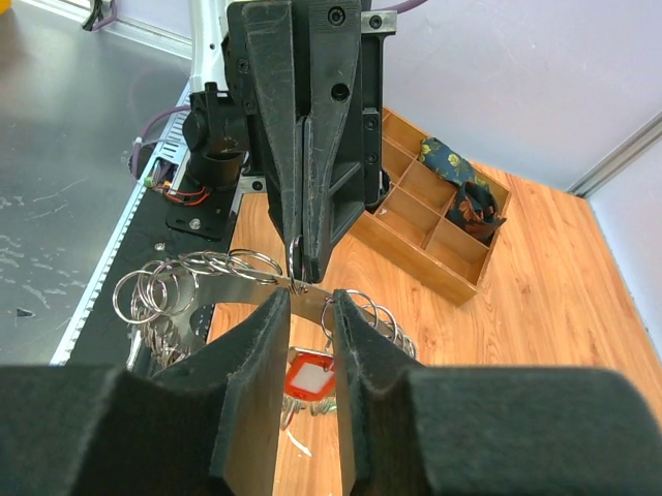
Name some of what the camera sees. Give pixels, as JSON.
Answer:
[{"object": "band", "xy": [222, 290]}, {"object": "red tag", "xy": [307, 378]}]

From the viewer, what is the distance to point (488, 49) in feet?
2.25

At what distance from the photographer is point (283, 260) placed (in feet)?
1.70

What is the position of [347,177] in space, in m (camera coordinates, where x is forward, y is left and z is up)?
(0.194, -0.009, 0.033)

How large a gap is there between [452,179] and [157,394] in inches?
25.23

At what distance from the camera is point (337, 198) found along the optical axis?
208 mm

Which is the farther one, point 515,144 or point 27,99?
point 515,144

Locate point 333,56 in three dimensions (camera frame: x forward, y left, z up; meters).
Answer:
(0.172, -0.002, 0.081)

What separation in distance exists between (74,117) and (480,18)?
63.0 cm

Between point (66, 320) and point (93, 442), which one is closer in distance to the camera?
point (93, 442)

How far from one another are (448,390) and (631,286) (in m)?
0.90

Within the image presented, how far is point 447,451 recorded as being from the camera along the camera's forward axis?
1.16 inches

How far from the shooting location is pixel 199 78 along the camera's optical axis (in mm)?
417

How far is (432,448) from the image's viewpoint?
0.03 meters

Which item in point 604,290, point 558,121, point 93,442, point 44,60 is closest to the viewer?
point 93,442

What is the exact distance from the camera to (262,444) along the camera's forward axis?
0.303 feet

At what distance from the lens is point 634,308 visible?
0.71 m

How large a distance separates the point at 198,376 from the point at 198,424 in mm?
22
